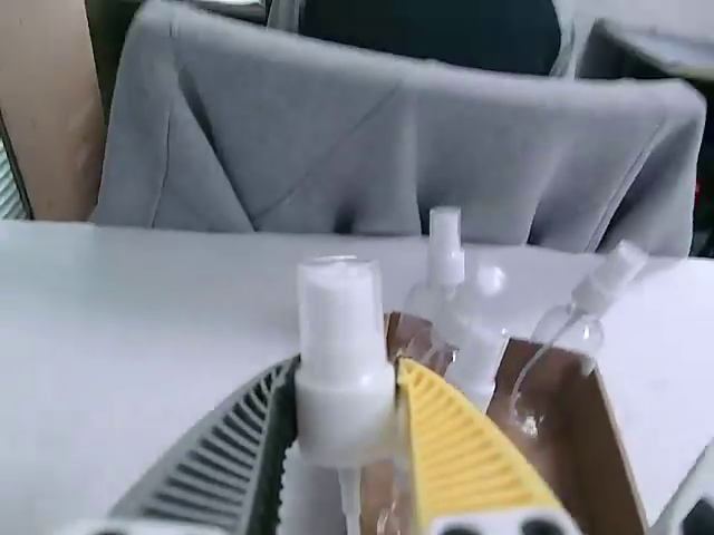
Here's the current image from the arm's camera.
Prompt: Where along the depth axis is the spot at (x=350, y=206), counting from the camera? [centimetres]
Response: 52.3 centimetres

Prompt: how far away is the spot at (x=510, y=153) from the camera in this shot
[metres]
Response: 0.489 metres

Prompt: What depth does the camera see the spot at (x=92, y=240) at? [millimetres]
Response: 474 millimetres

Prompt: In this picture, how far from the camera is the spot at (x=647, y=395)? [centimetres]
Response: 40.1 centimetres

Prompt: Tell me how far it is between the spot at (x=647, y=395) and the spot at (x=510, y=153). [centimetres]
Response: 24.4 centimetres

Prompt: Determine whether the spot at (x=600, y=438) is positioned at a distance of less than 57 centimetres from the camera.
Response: yes

